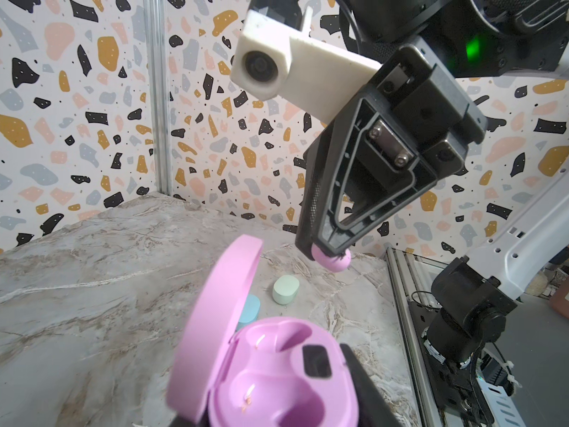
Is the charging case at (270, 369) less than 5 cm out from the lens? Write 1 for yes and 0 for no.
0
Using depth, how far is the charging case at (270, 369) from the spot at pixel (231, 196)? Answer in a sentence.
distance from the charging case at (270, 369) to the spot at pixel (231, 196) is roughly 72.9 cm
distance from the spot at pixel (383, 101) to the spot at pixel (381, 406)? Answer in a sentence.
The Euclidean distance from the spot at pixel (383, 101) to the spot at pixel (381, 406) measures 13.5 cm.
